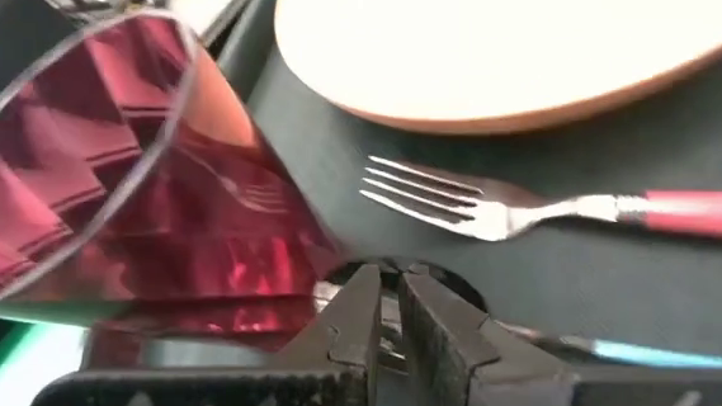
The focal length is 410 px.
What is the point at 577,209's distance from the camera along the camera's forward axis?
0.171 metres

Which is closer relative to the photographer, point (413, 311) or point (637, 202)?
point (413, 311)

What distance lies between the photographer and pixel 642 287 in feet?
0.506

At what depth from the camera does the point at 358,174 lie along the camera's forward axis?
227mm

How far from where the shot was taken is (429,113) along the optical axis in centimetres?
17.8

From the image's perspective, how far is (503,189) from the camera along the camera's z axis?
0.192m

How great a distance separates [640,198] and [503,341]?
132 mm

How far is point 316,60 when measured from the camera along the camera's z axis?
24.9 cm

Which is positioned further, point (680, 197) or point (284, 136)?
point (284, 136)

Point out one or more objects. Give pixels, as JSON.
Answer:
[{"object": "cup", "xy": [108, 194]}]

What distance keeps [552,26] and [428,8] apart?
0.081 metres

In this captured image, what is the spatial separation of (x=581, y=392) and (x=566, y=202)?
0.156 metres

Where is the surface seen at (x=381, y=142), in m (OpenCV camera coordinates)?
(0.011, -0.034, 0.233)

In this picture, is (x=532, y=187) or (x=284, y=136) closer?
(x=532, y=187)

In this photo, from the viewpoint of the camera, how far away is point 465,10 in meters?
0.260

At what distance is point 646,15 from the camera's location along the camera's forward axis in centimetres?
20.5

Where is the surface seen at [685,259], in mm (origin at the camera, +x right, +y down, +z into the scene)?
(121, 21, 154)

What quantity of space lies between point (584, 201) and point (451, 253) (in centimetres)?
5.9
